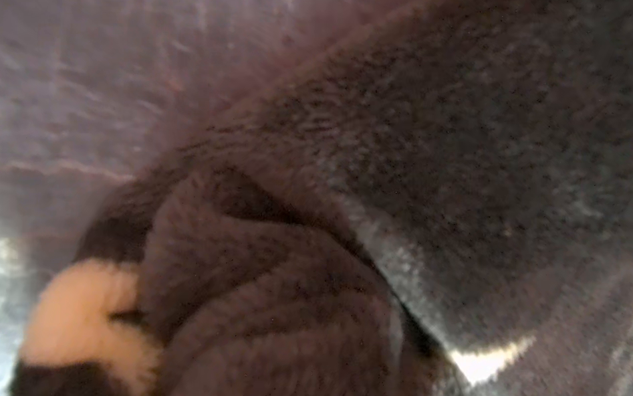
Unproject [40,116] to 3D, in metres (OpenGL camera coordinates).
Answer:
(-0.045, 0.013, -0.081)

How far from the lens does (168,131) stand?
0.088m

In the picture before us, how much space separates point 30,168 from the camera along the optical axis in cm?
8.4

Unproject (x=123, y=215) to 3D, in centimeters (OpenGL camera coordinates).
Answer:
(-3.4, -0.3, -8.7)

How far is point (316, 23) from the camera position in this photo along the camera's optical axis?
0.286 ft

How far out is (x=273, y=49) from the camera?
0.285 ft

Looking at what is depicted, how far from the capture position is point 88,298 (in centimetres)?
8.8

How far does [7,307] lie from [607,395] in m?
0.150

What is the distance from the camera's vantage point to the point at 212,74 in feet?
0.281

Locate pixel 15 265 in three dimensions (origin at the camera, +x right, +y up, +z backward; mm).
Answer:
(-53, -11, -90)

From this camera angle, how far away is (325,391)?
0.236ft

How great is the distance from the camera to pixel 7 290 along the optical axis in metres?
0.091

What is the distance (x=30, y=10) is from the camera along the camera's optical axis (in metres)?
0.074
